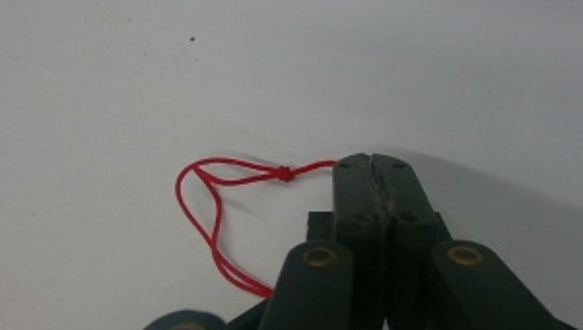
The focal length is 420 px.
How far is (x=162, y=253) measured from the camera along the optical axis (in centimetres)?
13.6

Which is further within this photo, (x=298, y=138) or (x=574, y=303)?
(x=298, y=138)

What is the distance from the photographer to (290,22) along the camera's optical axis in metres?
0.138

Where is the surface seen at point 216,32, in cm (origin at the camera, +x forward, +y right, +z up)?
(14.8, -2.5, 4.6)

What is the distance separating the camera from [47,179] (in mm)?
160

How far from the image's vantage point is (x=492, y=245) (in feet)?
0.331

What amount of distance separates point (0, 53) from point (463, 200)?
192mm

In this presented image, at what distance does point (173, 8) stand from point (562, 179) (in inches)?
5.45

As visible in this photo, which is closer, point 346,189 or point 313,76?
point 346,189

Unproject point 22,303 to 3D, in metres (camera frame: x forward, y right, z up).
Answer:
(0.151, -0.091, -0.047)

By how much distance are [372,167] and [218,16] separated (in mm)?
81

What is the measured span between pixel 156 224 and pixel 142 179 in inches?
0.65

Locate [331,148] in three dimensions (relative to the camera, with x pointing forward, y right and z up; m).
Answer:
(0.123, 0.012, 0.005)

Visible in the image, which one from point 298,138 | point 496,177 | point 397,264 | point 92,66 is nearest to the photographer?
point 397,264

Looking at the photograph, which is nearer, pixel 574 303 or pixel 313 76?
pixel 574 303

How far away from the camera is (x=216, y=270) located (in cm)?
12.7

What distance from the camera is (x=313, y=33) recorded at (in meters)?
0.134

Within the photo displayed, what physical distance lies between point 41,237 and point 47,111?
48 millimetres

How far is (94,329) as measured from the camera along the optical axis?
0.138 meters

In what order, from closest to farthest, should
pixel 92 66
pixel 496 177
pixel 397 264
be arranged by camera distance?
1. pixel 397 264
2. pixel 496 177
3. pixel 92 66

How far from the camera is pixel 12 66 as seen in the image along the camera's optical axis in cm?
18.2

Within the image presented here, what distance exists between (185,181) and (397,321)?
0.277ft

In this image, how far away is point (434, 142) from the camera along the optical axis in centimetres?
11.2
